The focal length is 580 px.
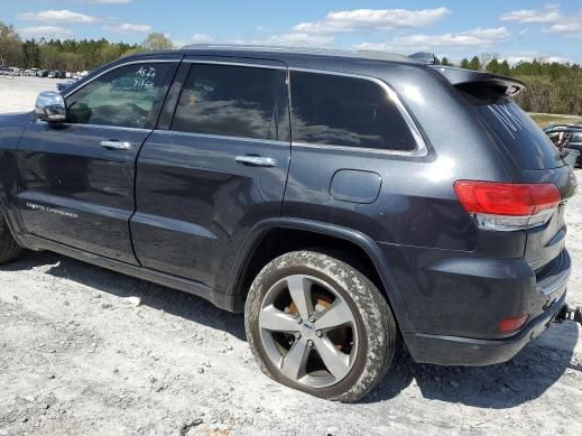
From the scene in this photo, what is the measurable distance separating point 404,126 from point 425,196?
40 cm

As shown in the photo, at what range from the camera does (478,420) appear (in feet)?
10.1

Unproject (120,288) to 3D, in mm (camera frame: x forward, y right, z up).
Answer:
(4546, -1342, -555)

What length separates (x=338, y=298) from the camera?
2993 millimetres

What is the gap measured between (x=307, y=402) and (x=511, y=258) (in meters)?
1.30

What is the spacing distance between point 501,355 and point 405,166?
3.36ft

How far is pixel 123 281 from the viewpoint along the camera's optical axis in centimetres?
468

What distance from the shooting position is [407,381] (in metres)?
3.45

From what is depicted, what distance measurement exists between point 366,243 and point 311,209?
343 millimetres

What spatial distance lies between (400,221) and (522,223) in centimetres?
55

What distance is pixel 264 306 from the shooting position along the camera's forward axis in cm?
322

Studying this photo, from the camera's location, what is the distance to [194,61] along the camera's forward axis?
363 centimetres

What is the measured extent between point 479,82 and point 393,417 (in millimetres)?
1790

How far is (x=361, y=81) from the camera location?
9.88 feet

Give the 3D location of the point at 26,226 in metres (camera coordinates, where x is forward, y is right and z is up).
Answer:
(4.31, -1.99, -0.07)

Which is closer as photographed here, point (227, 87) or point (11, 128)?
point (227, 87)

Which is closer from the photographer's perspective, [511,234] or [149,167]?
[511,234]

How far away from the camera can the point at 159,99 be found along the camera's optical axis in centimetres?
369

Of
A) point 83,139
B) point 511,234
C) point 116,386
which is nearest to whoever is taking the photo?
point 511,234

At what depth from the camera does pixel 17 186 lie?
4.27 meters

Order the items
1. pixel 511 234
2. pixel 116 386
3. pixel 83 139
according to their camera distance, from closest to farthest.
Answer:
1. pixel 511 234
2. pixel 116 386
3. pixel 83 139

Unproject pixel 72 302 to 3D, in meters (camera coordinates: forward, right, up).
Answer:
(4.23, -1.60, -0.62)

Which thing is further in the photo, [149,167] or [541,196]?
[149,167]
